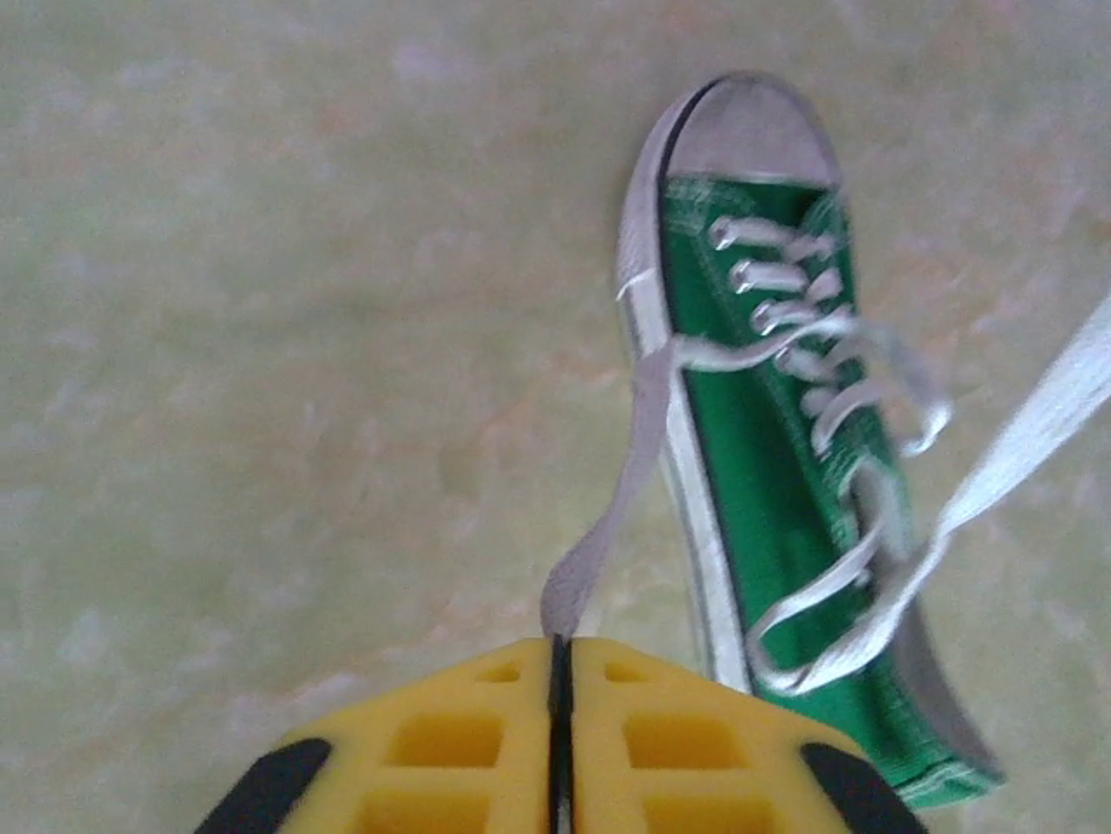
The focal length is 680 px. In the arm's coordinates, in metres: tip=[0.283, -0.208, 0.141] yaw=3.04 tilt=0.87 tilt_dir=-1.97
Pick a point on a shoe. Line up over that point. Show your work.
Shoe: at (764, 452)
Where the gripper would land: (429, 628)
Error right in the picture ≈ 0.098 m
Error up in the picture ≈ 0.056 m
Picture right, in the arm's axes = (cos(yaw), sin(yaw)) = (cos(3.04), sin(3.04)) = (-0.995, 0.101)
Picture up, in the arm's axes = (-sin(yaw), cos(yaw)) = (-0.101, -0.995)
Move = error right × picture right + error up × picture up = 0.098 × (-0.995, 0.101) + 0.056 × (-0.101, -0.995) = (-0.103, -0.046) m
Target = tip + move = (0.283, -0.208) + (-0.103, -0.046) = (0.180, -0.254) m
Distance to move = √((-0.103)² + (-0.046)²) = 0.113 m
Lined up to begin with (within 0.02 m)? 0.113 ≥ 0.02, so no
